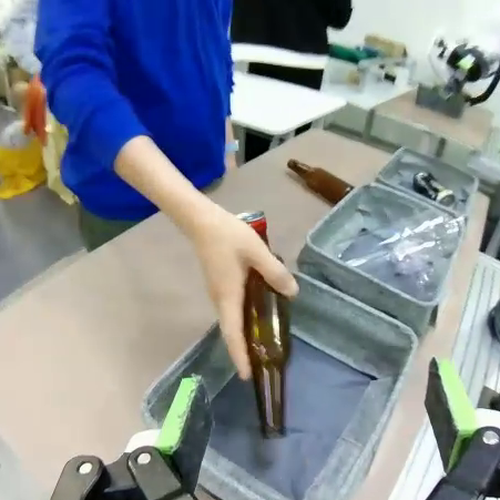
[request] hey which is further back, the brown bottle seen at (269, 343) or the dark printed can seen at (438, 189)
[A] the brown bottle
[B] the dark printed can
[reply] [B] the dark printed can
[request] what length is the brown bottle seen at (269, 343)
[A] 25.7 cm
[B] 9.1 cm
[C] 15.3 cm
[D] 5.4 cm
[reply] [C] 15.3 cm
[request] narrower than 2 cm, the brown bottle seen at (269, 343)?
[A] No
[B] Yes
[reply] [A] No
